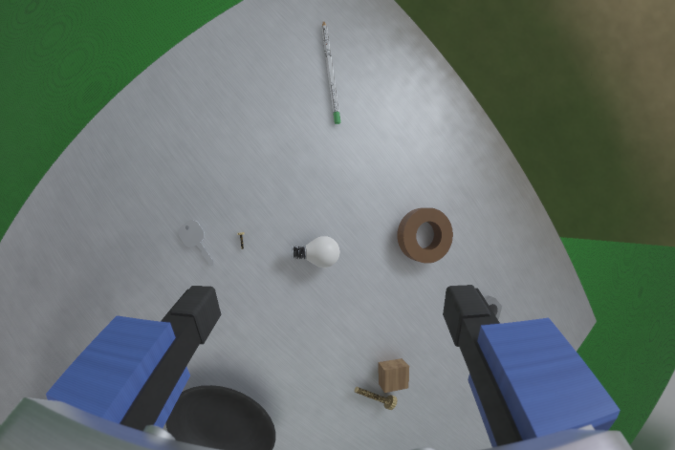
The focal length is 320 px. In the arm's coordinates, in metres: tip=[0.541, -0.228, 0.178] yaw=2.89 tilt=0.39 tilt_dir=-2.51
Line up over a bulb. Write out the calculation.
Bulb: pixel (318, 251)
Where the gripper would land: (290, 242)
Gap right in the picture ≈ 0.026 m
Gap up in the picture ≈ -0.007 m
Picture right, in the arm's axes = (cos(yaw), sin(yaw)) = (cos(2.89), sin(2.89)) = (-0.969, 0.249)
Picture up, in the arm's axes = (-sin(yaw), cos(yaw)) = (-0.249, -0.969)
Move = gap right × picture right + gap up × picture up = 0.026 × (-0.969, 0.249) + (-0.007) × (-0.249, -0.969) = (-0.023, 0.013) m
Goal = tip + move = (0.541, -0.228) + (-0.023, 0.013) = (0.518, -0.215) m
Length of the move = √((-0.023)² + 0.013²) = 0.026 m
Lined up before moving (within 0.02 m)? 0.026 ≥ 0.02, so no
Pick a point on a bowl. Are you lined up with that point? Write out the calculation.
Bowl: pixel (222, 421)
Where the gripper would land: (290, 242)
Gap right in the picture ≈ -0.097 m
Gap up in the picture ≈ -0.212 m
Picture right, in the arm's axes = (cos(yaw), sin(yaw)) = (cos(2.89), sin(2.89)) = (-0.969, 0.249)
Picture up, in the arm's axes = (-sin(yaw), cos(yaw)) = (-0.249, -0.969)
Move = gap right × picture right + gap up × picture up = -0.097 × (-0.969, 0.249) + (-0.212) × (-0.249, -0.969) = (0.147, 0.181) m
Goal = tip + move = (0.541, -0.228) + (0.147, 0.181) = (0.688, -0.047) m
Length of the move = √(0.147² + 0.181²) = 0.233 m
Lined up (within 0.02 m)? 0.233 ≥ 0.02, so no
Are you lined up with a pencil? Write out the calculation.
Pencil: pixel (331, 74)
Where the gripper would land: (290, 242)
Gap right in the picture ≈ 0.041 m
Gap up in the picture ≈ 0.184 m
Picture right, in the arm's axes = (cos(yaw), sin(yaw)) = (cos(2.89), sin(2.89)) = (-0.969, 0.249)
Picture up, in the arm's axes = (-sin(yaw), cos(yaw)) = (-0.249, -0.969)
Move = gap right × picture right + gap up × picture up = 0.041 × (-0.969, 0.249) + 0.184 × (-0.249, -0.969) = (-0.086, -0.168) m
Goal = tip + move = (0.541, -0.228) + (-0.086, -0.168) = (0.455, -0.396) m
Length of the move = √((-0.086)² + (-0.168)²) = 0.189 m
Lined up (within 0.02 m)? 0.189 ≥ 0.02, so no
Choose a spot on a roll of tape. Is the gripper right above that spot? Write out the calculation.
Roll of tape: pixel (439, 238)
Where the gripper would land: (290, 242)
Gap right in the picture ≈ 0.165 m
Gap up in the picture ≈ 0.001 m
Picture right, in the arm's axes = (cos(yaw), sin(yaw)) = (cos(2.89), sin(2.89)) = (-0.969, 0.249)
Picture up, in the arm's axes = (-sin(yaw), cos(yaw)) = (-0.249, -0.969)
Move = gap right × picture right + gap up × picture up = 0.165 × (-0.969, 0.249) + 0.001 × (-0.249, -0.969) = (-0.160, 0.040) m
Goal = tip + move = (0.541, -0.228) + (-0.160, 0.040) = (0.381, -0.188) m
Length of the move = √((-0.160)² + 0.040²) = 0.165 m
Lined up (within 0.02 m)? 0.165 ≥ 0.02, so no
